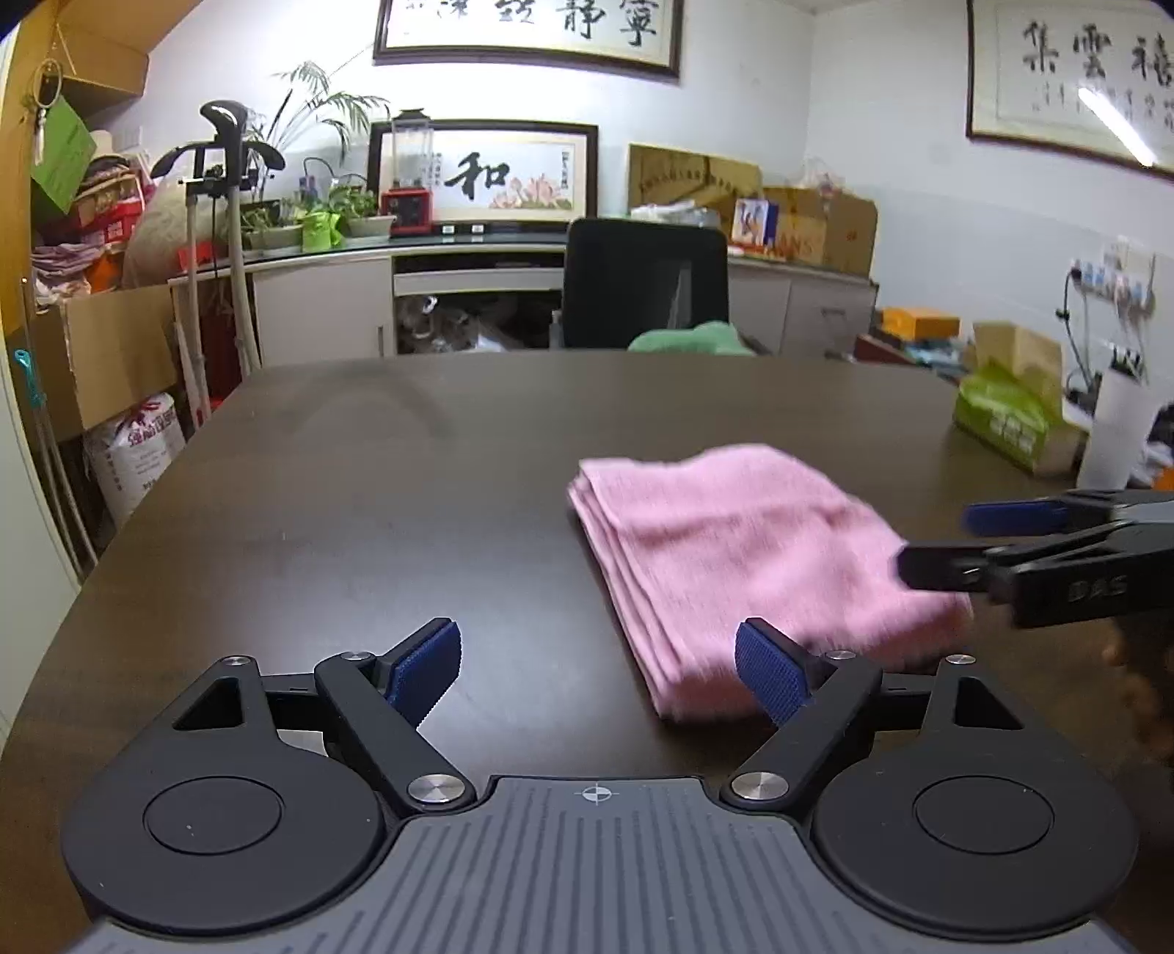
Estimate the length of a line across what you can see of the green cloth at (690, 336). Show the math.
Physical span ≈ 24.5 cm
Edges: (639, 335), (739, 338)
Apparent span = √((739 − 639)² + (338 − 335)²) = 100 px
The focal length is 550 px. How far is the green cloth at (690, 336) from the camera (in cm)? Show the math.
Distance from the camera = focal length × physical span / apparent span = 550 × 24.5 / 100 = 134.8 cm
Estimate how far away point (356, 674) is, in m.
0.09
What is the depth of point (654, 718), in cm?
19.0
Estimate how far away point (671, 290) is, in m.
1.37
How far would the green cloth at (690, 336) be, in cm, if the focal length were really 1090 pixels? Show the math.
Distance from the camera = focal length × physical span / apparent span = 1090 × 24.5 / 100 = 267.1 cm
